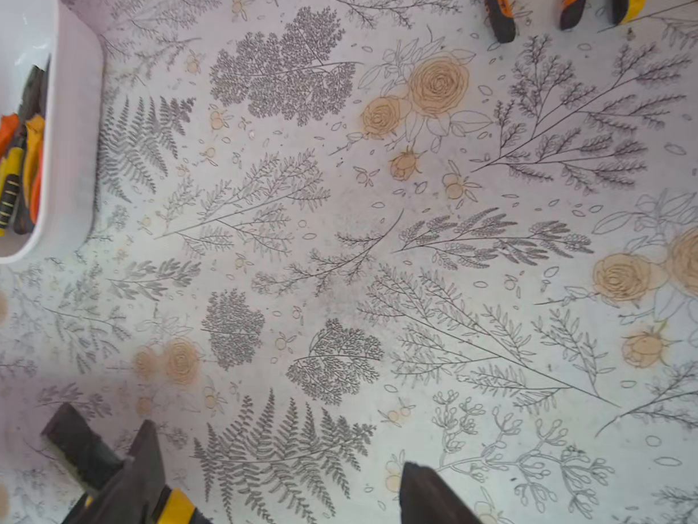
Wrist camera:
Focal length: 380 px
Question: Is the separation between pixel column 359, row 433 and the camera under 10 centimetres? Reply YES or NO.
Answer: NO.

Question: Of pixel column 311, row 146 and pixel column 629, row 351, which lies nearer to the camera?
Answer: Pixel column 629, row 351.

Question: Along the viewing direction, how far away is pixel column 353, row 175? A rough figure will do. Spell it out.
Answer: Thirty centimetres.

Question: what depth is pixel column 572, row 494 at
A rough figure will do. Spell it out.
Answer: Twenty-six centimetres.

Question: Could you work out the distance between pixel column 458, row 480 and pixel column 629, row 351? A rough figure will do. Spell it out.
Answer: Twelve centimetres.

